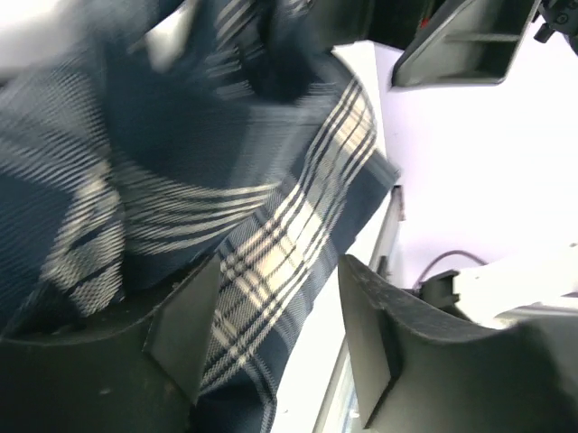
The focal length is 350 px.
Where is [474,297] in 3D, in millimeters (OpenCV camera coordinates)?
(252, 110, 476)

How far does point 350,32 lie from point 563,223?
68.5 centimetres

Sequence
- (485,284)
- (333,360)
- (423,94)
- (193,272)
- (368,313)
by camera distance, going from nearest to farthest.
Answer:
1. (368,313)
2. (193,272)
3. (333,360)
4. (485,284)
5. (423,94)

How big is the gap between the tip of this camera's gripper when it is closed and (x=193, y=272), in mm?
39

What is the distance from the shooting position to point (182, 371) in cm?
10.3

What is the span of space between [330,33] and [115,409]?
226 millimetres

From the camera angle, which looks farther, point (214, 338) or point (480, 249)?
point (480, 249)

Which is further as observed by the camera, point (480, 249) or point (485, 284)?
point (480, 249)

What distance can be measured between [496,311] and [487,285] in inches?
1.39

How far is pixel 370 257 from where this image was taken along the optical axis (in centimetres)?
55.2

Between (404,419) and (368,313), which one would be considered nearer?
(404,419)

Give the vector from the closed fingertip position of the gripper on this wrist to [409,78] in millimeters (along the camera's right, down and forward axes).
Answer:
(65, -83, 23)

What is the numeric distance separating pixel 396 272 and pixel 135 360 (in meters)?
0.716

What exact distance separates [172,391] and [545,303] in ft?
1.604

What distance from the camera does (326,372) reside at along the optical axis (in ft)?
1.206

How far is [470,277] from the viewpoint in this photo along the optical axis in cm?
49.9

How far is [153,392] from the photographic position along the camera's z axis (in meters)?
0.082

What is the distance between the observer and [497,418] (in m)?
0.043

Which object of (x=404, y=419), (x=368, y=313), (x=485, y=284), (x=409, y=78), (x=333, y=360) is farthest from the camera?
(x=485, y=284)

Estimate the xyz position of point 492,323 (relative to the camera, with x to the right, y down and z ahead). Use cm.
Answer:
(27.9, 14.7, 47.9)

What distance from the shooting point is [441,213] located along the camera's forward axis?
78.7cm

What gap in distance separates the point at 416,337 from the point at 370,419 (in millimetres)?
47

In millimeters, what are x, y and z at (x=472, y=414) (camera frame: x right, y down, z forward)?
(25, 27, 48)

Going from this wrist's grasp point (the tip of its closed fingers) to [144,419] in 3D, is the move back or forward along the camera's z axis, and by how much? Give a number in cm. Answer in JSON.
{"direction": "back", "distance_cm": 7.0}

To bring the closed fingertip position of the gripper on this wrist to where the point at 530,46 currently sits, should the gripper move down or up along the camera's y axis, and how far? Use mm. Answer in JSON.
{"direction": "up", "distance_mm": 289}

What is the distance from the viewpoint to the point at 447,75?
0.182m

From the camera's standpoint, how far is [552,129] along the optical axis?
615mm
